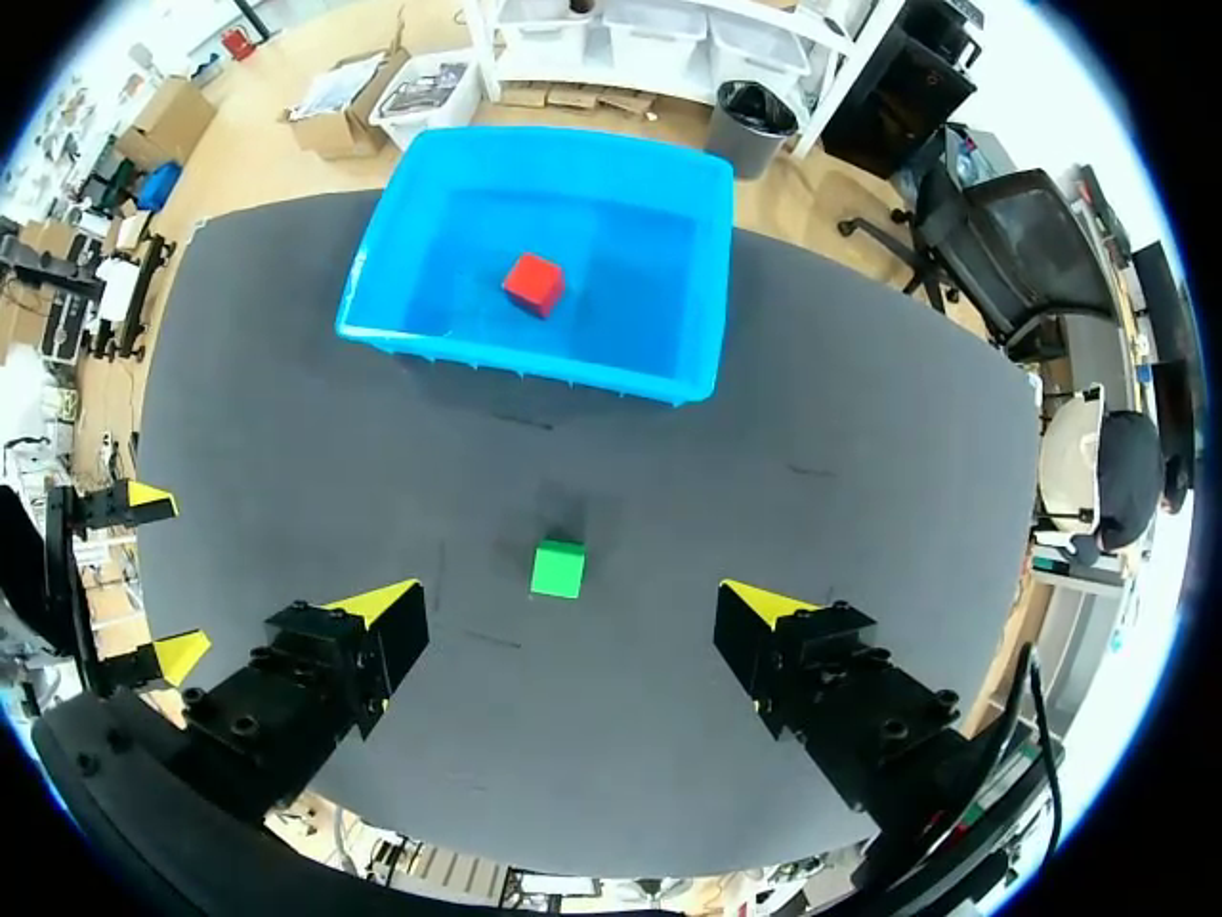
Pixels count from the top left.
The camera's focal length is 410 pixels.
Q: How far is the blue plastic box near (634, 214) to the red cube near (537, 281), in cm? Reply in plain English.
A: The distance from the blue plastic box near (634, 214) to the red cube near (537, 281) is 10.3 cm.
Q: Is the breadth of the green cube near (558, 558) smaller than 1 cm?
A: No
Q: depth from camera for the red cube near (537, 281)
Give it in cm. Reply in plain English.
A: The red cube near (537, 281) has a depth from the camera of 23.9 cm.
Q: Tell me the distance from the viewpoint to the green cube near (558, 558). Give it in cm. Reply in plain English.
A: From the lens, the green cube near (558, 558) is about 23.7 cm away.
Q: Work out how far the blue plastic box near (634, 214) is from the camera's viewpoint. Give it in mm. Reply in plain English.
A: The range from the camera to the blue plastic box near (634, 214) is 270 mm.
